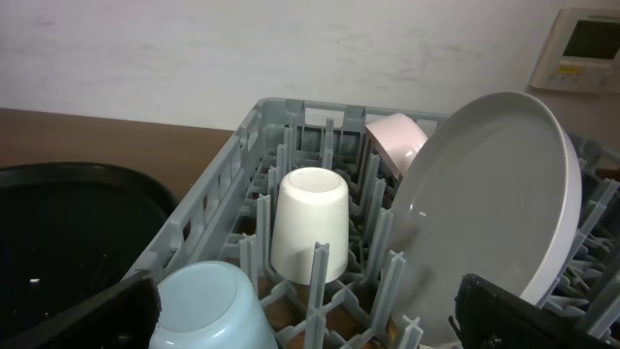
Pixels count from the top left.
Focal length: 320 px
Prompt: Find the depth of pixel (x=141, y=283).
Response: 3.4 inches

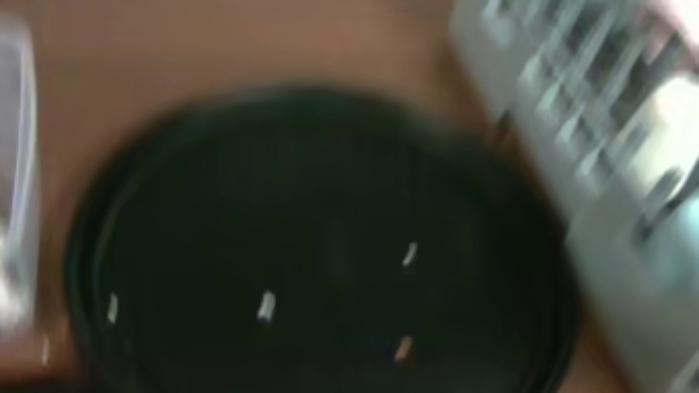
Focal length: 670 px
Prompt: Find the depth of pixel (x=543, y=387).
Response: 17.2 inches

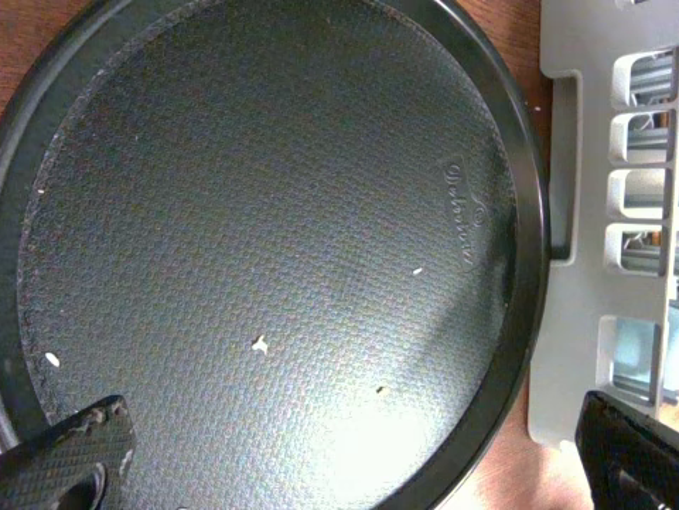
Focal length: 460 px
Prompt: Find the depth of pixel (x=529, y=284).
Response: 14.1 inches

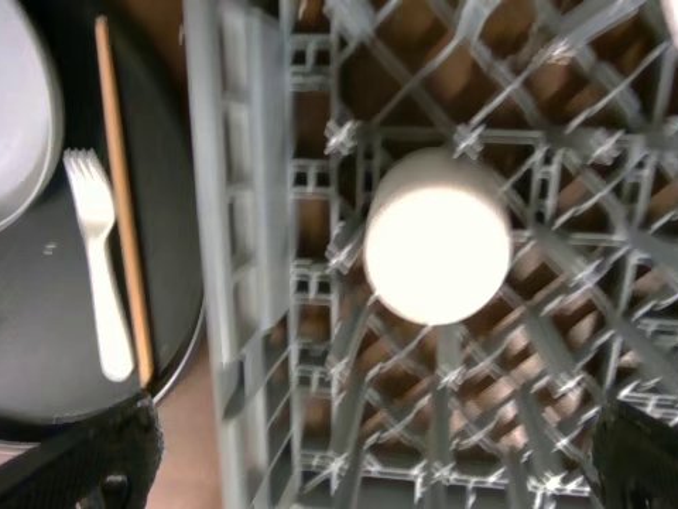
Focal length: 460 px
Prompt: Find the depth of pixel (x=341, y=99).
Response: 10.4 inches

